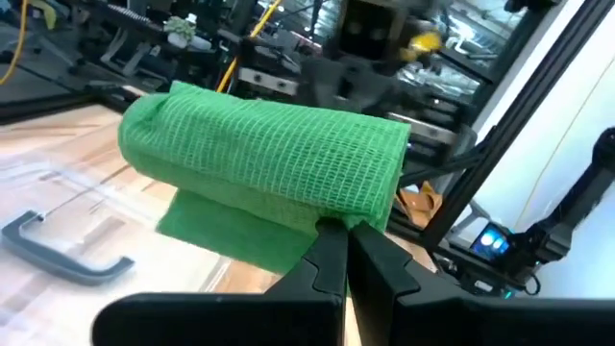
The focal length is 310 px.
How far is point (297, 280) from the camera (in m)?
0.062
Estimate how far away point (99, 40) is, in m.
2.676
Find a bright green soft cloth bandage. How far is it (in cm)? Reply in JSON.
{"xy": [274, 164], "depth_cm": 11.1}
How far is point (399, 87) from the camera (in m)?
0.222
